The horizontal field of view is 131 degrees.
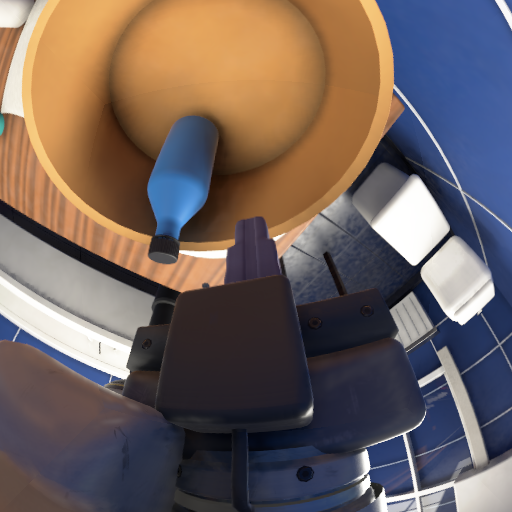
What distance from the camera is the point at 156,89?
22.4cm

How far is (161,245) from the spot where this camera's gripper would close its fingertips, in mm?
90

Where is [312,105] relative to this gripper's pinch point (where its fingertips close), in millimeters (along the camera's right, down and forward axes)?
(79, -192, 95)

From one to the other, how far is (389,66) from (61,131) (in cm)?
30.5

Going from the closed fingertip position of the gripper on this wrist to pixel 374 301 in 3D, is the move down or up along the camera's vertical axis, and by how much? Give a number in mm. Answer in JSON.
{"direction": "down", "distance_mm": 30}

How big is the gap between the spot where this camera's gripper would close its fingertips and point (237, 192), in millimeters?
156

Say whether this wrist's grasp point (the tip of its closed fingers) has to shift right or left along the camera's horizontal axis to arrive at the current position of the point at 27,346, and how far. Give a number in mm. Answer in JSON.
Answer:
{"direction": "left", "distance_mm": 47}

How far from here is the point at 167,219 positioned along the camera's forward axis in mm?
204

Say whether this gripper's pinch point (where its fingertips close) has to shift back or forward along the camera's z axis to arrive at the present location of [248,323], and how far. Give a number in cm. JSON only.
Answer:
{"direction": "back", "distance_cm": 11.1}

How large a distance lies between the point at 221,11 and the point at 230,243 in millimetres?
293

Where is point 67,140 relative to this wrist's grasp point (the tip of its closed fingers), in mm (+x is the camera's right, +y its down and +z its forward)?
(-205, -111, 2)

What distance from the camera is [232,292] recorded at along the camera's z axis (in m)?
0.06

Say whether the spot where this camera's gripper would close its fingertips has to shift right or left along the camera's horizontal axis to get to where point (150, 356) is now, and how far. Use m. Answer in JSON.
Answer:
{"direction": "left", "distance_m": 0.036}

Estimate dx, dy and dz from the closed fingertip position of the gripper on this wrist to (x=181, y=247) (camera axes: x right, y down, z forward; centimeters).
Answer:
(-8.0, 0.6, 7.8)

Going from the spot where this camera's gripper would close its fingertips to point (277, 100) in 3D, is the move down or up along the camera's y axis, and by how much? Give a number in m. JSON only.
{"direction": "up", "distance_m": 0.193}

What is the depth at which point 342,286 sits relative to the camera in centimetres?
128.6

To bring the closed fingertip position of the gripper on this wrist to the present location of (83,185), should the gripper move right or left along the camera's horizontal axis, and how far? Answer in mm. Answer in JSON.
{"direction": "left", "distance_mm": 187}

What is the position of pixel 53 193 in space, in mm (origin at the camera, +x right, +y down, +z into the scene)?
(-500, -154, 377)

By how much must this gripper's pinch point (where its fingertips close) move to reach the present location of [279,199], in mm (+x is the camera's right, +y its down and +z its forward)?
(28, -48, 88)

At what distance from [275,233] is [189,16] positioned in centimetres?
29.6
